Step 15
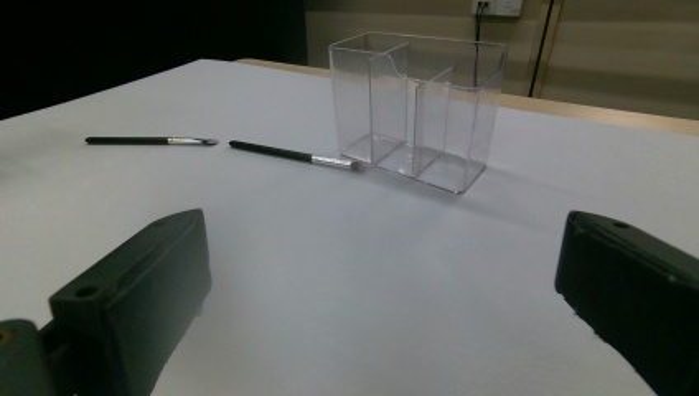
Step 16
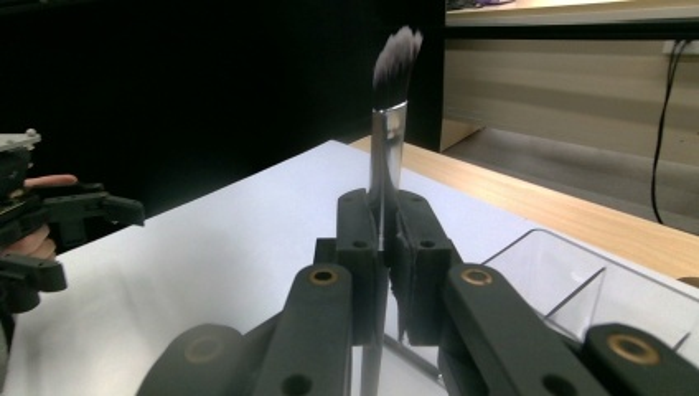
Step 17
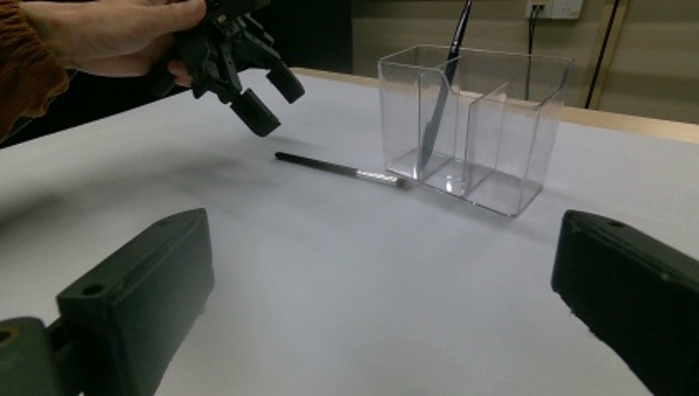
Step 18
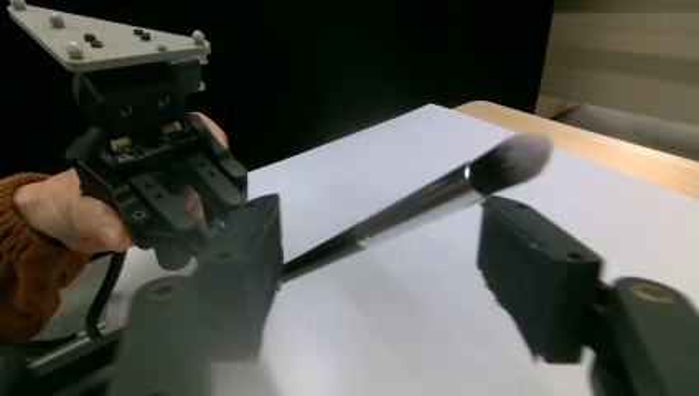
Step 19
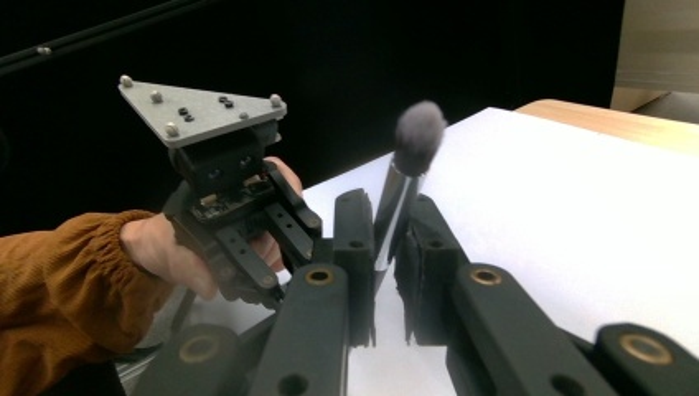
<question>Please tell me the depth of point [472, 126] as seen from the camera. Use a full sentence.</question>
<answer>From the lens, point [472, 126] is about 21.1 inches away.</answer>
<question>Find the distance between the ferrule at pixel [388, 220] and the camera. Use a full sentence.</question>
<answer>The ferrule at pixel [388, 220] is at a depth of 3.2 inches.</answer>
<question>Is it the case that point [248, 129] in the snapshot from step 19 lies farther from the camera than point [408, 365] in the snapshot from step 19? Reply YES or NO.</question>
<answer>NO.</answer>
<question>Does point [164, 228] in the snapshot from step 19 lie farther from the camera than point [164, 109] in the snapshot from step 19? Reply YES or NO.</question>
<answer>YES.</answer>
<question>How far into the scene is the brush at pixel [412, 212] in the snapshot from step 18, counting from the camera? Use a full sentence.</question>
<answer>The camera is separated from the brush at pixel [412, 212] in the snapshot from step 18 by 3.1 inches.</answer>
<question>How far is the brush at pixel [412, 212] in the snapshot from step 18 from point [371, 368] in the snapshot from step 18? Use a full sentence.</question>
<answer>The distance separating the brush at pixel [412, 212] in the snapshot from step 18 and point [371, 368] in the snapshot from step 18 is roughly 7.6 inches.</answer>
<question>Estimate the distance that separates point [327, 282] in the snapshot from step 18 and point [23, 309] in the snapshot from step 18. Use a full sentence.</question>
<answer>The distance separating point [327, 282] in the snapshot from step 18 and point [23, 309] in the snapshot from step 18 is roughly 8.6 inches.</answer>
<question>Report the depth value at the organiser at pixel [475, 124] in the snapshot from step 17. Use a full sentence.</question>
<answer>Looking through the camera, the organiser at pixel [475, 124] in the snapshot from step 17 is about 9.7 inches away.</answer>
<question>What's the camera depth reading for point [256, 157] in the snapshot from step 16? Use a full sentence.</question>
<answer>The estimated depth of point [256, 157] in the snapshot from step 16 from the camera is 37.9 inches.</answer>
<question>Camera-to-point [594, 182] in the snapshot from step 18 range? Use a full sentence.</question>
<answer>Point [594, 182] in the snapshot from step 18 has a depth from the camera of 13.9 inches.</answer>
